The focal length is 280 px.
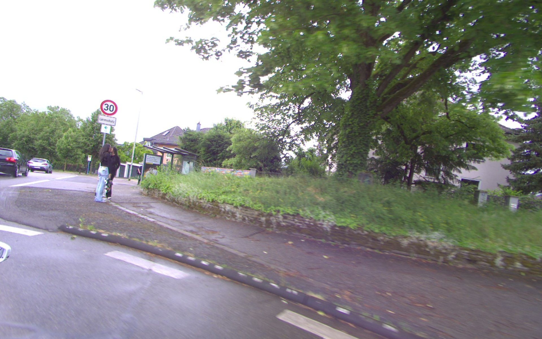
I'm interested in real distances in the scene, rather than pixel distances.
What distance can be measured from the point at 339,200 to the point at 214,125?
65.7ft

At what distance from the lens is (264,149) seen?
12453 millimetres

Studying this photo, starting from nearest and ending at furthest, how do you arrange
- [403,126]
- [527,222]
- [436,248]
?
1. [436,248]
2. [527,222]
3. [403,126]

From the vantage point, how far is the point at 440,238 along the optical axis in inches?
230

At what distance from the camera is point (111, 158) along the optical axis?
8.62m

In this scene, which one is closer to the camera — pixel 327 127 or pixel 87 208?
pixel 87 208

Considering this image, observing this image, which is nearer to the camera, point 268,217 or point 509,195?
point 268,217

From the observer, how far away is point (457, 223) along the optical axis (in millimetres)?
6244

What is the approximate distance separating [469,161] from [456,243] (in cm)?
1206

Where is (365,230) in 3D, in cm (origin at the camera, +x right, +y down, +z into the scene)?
(207, 115, 619)

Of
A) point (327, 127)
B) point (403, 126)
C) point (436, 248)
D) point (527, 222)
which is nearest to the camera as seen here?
point (436, 248)

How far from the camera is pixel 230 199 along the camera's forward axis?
7.68 metres

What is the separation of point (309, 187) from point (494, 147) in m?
10.6

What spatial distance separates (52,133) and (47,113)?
20179 millimetres

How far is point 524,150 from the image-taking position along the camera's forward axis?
18.2 meters

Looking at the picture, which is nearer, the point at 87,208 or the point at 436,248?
the point at 436,248

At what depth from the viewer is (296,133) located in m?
14.3

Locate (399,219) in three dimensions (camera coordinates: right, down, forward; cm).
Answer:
(292, 92, 638)

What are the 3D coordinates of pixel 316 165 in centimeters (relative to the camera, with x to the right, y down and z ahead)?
(273, -67, 1734)

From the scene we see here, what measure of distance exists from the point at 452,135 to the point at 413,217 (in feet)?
31.1

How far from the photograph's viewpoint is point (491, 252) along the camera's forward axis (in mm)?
5583

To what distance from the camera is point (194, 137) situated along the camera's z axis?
21.0 metres

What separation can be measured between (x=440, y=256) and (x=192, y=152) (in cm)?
1891
